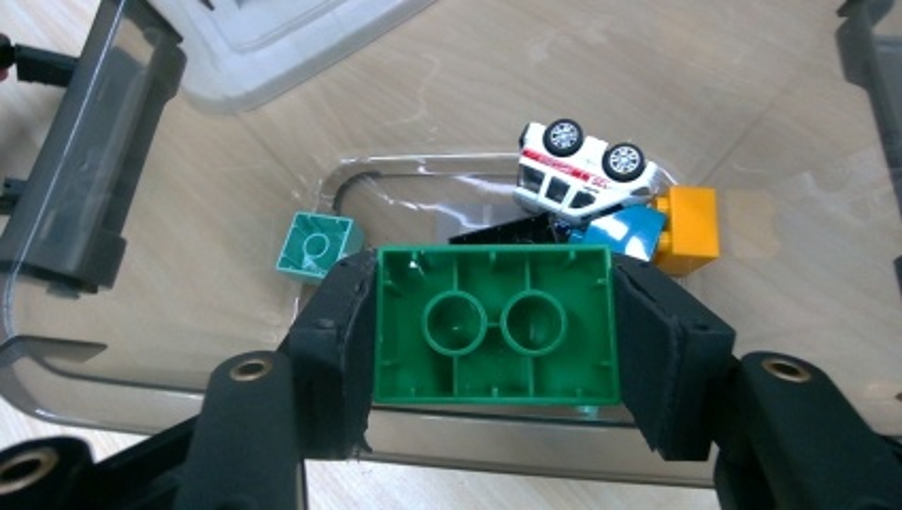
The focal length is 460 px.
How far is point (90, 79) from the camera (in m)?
0.140
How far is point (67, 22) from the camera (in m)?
0.340
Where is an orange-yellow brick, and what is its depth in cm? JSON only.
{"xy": [688, 228], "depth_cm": 19.5}
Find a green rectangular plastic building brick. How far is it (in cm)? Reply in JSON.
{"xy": [494, 324], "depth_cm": 8.9}
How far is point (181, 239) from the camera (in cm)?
26.6
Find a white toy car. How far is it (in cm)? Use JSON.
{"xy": [583, 168], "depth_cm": 20.1}
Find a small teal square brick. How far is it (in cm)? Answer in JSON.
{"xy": [315, 245], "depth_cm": 22.8}
